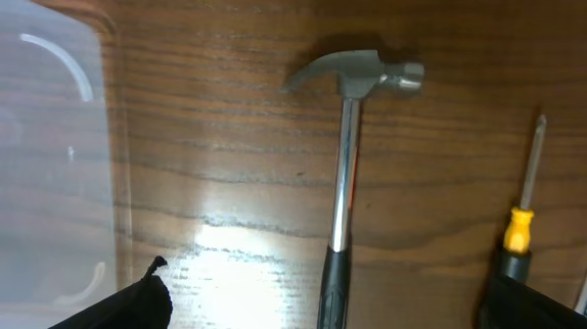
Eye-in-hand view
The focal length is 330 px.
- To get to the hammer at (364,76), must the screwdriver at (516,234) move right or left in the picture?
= left
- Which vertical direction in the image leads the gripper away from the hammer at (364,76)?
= down
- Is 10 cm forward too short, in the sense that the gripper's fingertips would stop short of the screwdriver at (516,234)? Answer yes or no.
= no
